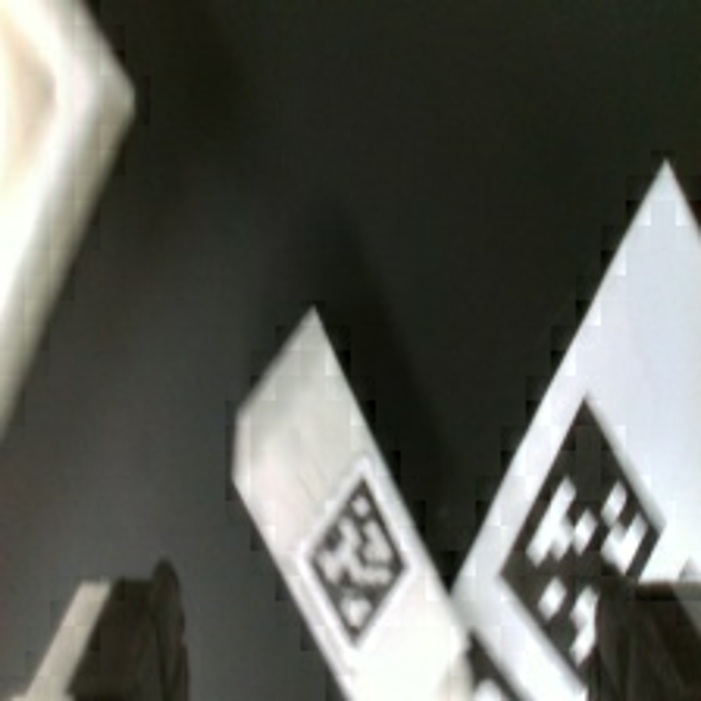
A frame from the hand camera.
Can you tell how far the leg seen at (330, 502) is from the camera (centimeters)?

12.6

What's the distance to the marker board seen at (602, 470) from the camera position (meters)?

0.175

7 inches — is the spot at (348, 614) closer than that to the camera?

Yes.

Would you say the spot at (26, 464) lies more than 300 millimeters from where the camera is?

No.

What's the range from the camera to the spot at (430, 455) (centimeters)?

16.3

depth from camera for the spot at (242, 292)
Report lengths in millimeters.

145

